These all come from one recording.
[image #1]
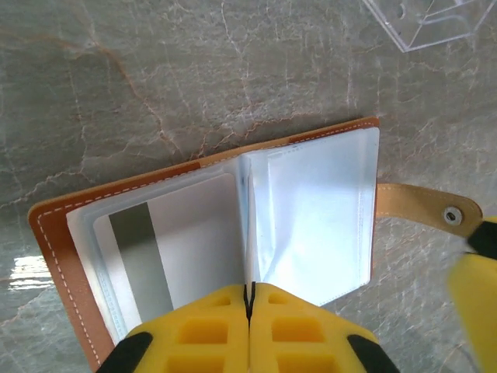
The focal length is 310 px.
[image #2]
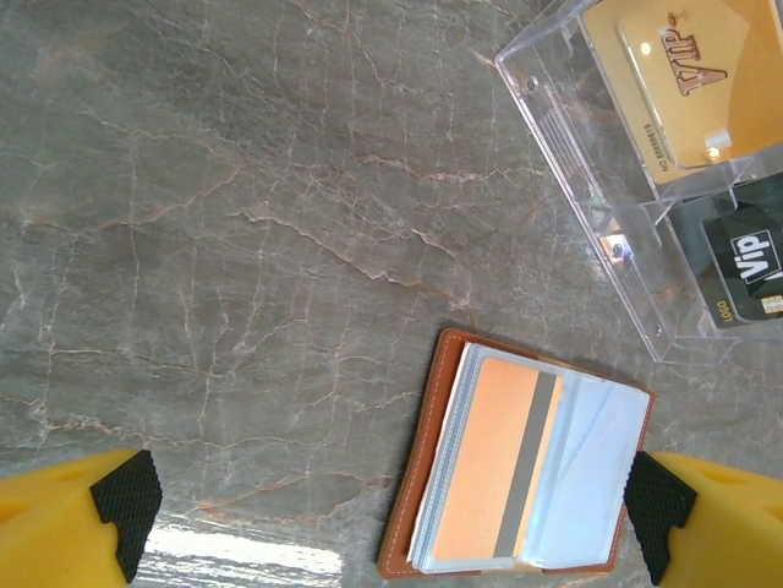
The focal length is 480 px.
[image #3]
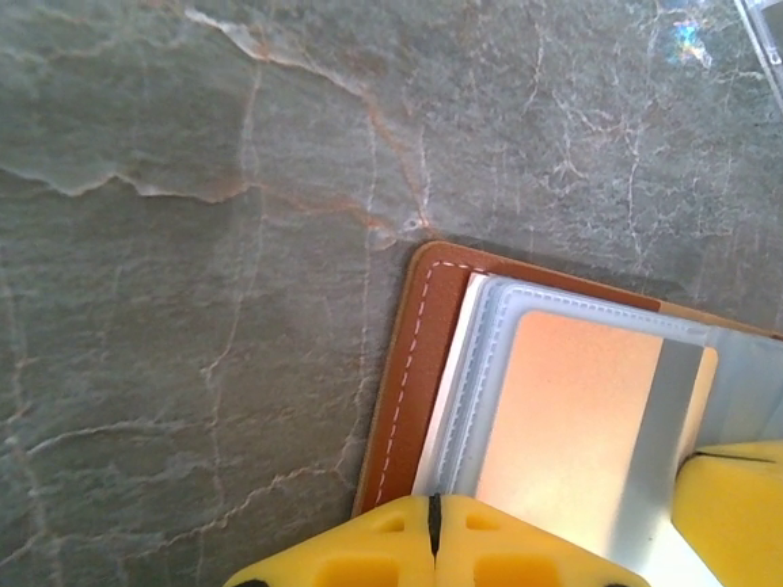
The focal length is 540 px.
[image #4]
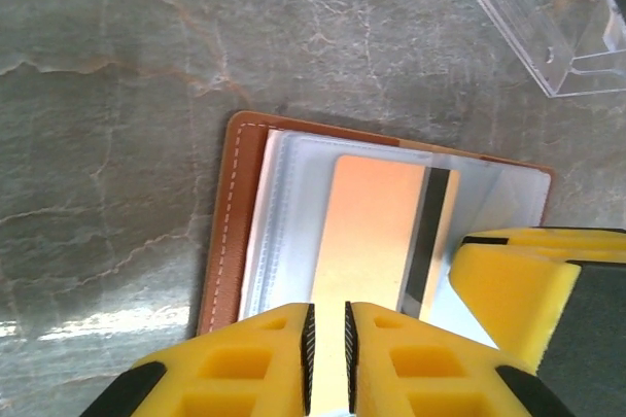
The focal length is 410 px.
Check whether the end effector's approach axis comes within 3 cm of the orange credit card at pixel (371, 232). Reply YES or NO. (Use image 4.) YES
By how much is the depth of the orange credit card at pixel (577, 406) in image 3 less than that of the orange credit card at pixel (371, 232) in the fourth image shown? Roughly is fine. 3 cm
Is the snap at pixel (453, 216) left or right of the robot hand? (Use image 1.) right
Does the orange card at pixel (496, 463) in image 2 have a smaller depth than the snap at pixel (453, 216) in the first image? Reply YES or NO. NO
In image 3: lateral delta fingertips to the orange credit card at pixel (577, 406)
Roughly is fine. right 3 cm
